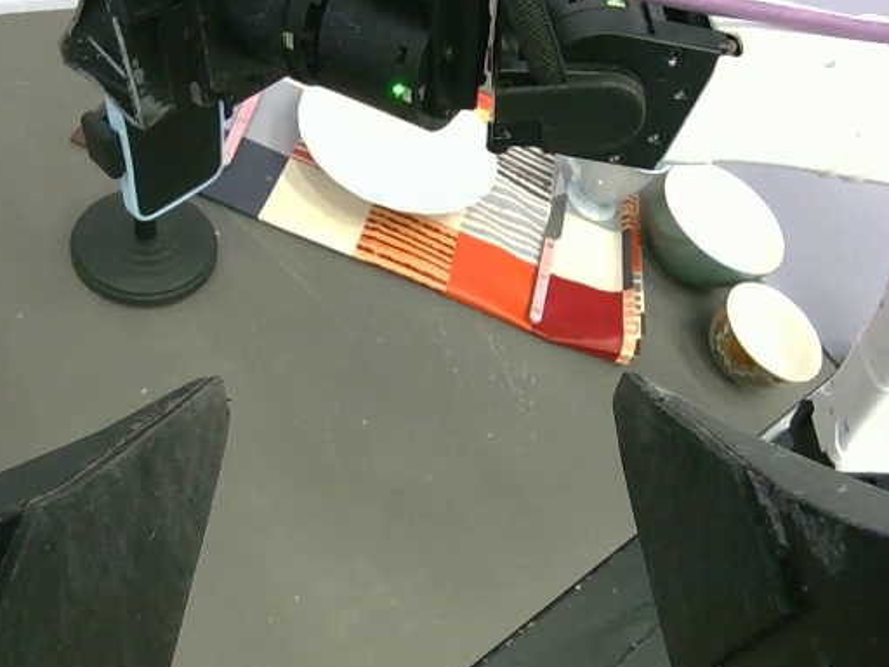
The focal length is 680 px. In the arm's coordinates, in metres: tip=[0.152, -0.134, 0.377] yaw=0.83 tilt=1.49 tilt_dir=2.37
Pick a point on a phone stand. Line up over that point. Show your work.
Phone stand: at (136, 261)
Spot straight below the gripper: (228, 646)
Gap right in the picture ≈ -0.117 m
Gap up in the picture ≈ 0.266 m
Picture right, in the arm's axes = (cos(yaw), sin(yaw)) = (cos(0.83), sin(0.83)) = (0.675, 0.738)
Picture up, in the arm's axes = (-sin(yaw), cos(yaw)) = (-0.738, 0.675)
Move = gap right * picture right + gap up * picture up = -0.117 * (0.675, 0.738) + 0.266 * (-0.738, 0.675) = (-0.275, 0.093) m
Goal = tip + move = (0.152, -0.134) + (-0.275, 0.093) = (-0.123, -0.041) m
Distance to move = sqrt((-0.275)^2 + 0.093^2) = 0.290 m
Lined up before moving (within 0.02 m)? 0.290 >= 0.02, so no
